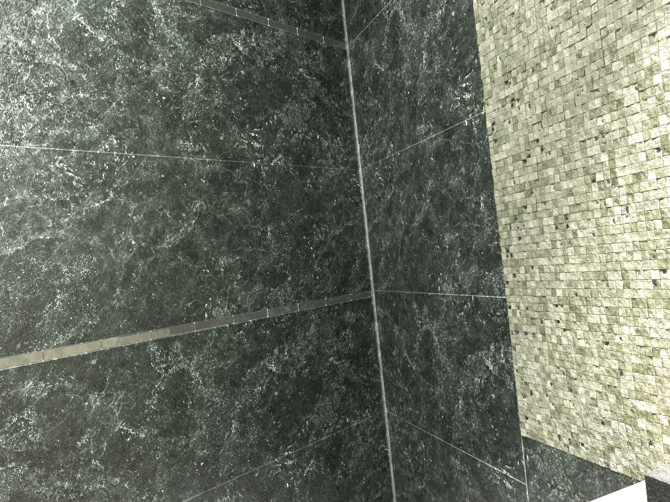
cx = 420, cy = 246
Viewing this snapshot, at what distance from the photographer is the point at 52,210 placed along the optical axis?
157 centimetres

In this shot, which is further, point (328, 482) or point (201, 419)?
point (328, 482)

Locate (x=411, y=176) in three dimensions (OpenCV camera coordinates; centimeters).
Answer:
(-4, -27, 215)

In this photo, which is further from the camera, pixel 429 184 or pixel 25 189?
pixel 429 184

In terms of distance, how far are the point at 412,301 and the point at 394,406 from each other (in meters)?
0.56

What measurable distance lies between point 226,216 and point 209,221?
0.23 ft

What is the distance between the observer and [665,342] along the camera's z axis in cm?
117

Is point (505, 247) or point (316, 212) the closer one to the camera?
point (505, 247)

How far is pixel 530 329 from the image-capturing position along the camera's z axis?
1.57 metres

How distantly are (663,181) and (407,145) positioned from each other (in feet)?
3.82

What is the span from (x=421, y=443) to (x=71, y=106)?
1.69 metres

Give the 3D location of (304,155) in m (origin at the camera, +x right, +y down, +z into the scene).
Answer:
(-0.47, -0.37, 2.34)

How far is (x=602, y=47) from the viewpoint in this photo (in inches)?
49.3

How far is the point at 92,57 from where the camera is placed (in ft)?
5.56

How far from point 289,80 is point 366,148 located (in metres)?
0.43

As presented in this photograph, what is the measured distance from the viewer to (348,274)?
8.13 ft

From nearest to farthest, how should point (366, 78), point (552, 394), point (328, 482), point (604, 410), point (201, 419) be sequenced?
point (604, 410) → point (552, 394) → point (201, 419) → point (328, 482) → point (366, 78)

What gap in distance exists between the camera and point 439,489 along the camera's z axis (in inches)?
85.9

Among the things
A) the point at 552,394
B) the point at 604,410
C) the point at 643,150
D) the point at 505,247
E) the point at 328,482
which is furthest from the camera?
the point at 328,482

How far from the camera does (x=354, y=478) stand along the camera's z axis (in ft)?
7.90

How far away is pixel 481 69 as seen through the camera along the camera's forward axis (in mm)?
1667

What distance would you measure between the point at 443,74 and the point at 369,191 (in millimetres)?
795

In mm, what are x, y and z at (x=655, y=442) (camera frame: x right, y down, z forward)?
(501, 419, 1221)
